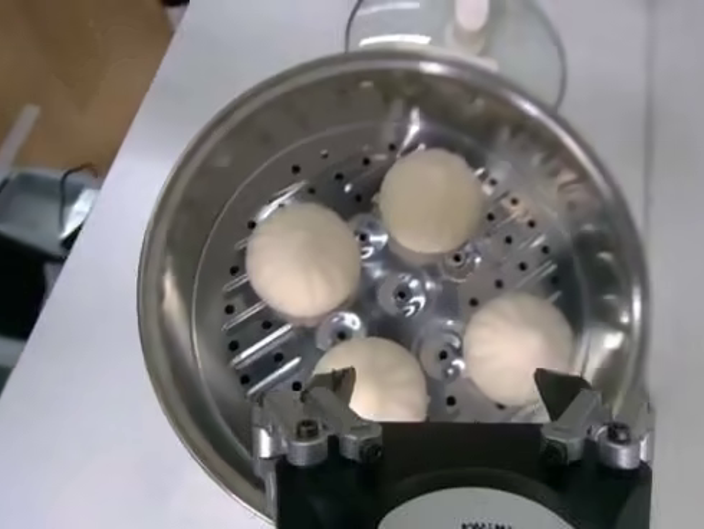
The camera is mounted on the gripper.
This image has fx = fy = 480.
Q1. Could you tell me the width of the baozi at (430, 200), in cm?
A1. 7.5cm

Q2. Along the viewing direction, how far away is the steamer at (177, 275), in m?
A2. 0.287m

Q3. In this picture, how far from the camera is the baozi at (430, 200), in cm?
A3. 33.6cm

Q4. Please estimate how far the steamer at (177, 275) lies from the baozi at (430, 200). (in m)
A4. 0.169m

